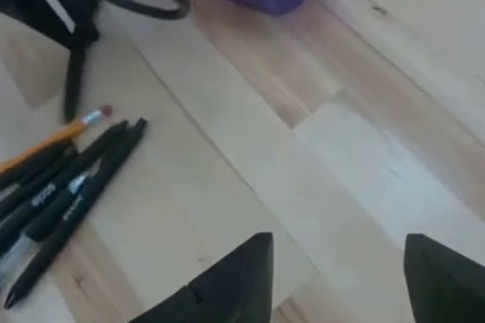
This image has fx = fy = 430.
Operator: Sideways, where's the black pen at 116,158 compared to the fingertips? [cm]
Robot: Left by 13.3 centimeters.
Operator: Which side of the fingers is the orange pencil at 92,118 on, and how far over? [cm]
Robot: Left by 15.8 centimeters.
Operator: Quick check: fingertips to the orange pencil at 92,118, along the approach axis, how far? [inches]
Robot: About 8.0 inches.
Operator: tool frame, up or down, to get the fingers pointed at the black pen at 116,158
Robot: Down.
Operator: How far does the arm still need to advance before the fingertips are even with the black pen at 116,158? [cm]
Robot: About 17.5 centimeters.
